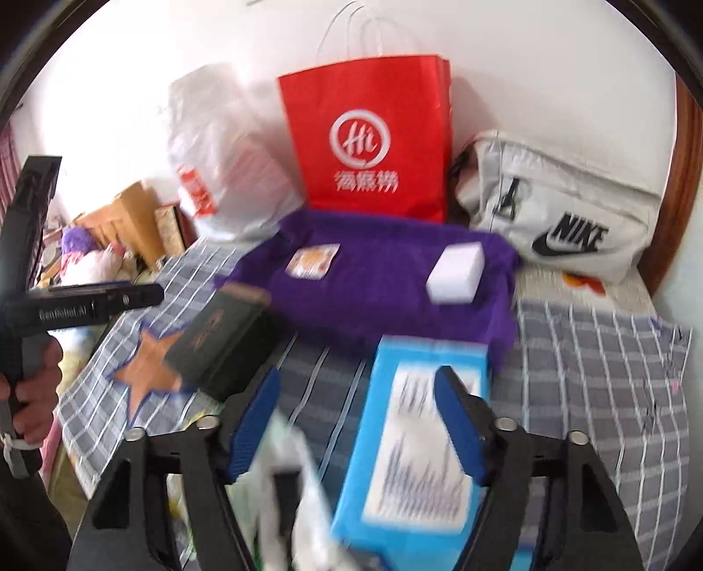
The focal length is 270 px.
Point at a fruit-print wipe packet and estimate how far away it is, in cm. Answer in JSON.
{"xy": [313, 259], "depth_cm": 38.3}
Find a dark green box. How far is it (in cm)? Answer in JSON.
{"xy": [219, 343], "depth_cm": 22.8}
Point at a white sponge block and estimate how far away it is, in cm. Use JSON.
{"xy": [454, 272], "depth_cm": 27.9}
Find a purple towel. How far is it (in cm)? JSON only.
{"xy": [387, 281], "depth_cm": 33.9}
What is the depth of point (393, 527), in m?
0.118
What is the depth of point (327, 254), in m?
0.387
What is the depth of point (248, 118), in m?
0.336
